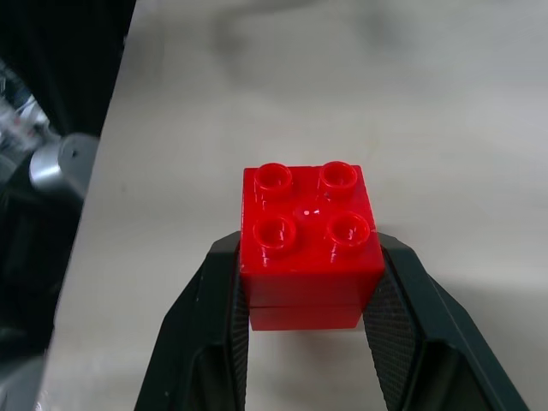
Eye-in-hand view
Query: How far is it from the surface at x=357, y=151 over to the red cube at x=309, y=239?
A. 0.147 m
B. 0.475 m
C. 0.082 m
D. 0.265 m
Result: C. 0.082 m
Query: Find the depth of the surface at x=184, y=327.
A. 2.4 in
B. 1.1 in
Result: A. 2.4 in
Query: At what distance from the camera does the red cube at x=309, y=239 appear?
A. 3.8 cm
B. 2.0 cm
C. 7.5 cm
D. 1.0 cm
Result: C. 7.5 cm
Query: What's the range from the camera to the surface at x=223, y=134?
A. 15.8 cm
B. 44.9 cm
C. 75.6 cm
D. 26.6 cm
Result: A. 15.8 cm
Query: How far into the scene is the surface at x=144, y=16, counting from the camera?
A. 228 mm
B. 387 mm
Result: A. 228 mm
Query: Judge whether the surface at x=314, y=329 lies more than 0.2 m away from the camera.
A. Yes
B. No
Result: B. No
